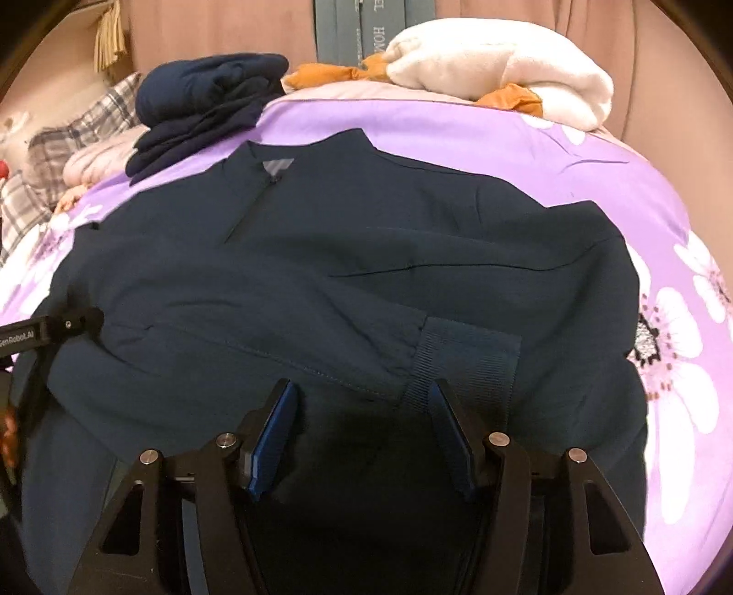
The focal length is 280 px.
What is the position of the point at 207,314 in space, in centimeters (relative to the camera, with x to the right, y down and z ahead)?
(-9.8, 0.1, 15.5)

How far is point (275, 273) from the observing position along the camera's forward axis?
16.7cm

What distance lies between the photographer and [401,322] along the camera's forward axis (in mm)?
139

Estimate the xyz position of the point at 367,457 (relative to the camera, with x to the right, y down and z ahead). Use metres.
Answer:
(0.000, 0.061, 0.109)

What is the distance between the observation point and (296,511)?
0.094 m

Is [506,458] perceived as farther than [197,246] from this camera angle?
No

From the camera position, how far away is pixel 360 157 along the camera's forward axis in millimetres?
262

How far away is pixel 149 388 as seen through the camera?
12.9 cm

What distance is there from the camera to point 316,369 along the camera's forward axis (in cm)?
13.1

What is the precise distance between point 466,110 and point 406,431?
0.442 metres

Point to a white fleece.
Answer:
[495, 69]

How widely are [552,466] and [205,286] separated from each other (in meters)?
0.206

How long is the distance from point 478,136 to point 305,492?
0.445 m

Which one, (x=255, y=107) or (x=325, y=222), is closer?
(x=325, y=222)

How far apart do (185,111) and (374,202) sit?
0.460m

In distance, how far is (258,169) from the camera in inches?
10.60

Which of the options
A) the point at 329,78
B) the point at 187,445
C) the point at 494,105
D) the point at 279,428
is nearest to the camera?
the point at 279,428

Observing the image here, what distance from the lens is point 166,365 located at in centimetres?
13.7

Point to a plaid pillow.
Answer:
[73,133]

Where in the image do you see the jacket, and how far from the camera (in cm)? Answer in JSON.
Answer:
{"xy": [348, 256], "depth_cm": 17.0}

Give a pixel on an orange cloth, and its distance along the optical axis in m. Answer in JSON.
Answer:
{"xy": [330, 73], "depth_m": 0.540}
